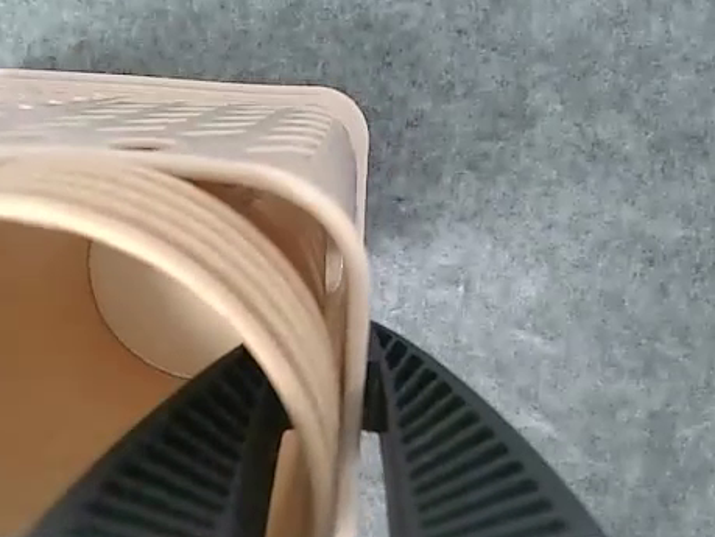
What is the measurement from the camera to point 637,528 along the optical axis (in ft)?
0.890

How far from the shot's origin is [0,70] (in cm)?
26.4

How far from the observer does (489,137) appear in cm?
26.2

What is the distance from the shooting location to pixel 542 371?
26.8cm

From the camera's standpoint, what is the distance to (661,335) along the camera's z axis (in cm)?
26.5

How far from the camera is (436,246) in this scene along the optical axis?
0.872 feet

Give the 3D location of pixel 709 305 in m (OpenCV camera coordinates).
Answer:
(0.134, 0.014, 0.264)

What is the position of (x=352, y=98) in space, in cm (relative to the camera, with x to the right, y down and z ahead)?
(-0.2, -6.4, 26.3)

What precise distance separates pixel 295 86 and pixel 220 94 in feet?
0.092

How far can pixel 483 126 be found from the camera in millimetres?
262

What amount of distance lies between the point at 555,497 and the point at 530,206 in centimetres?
18.8

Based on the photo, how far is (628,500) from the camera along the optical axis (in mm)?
271

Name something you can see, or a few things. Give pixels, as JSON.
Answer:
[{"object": "basket", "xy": [338, 154]}]

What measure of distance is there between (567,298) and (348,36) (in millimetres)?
130

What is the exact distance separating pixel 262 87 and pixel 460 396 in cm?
18.3
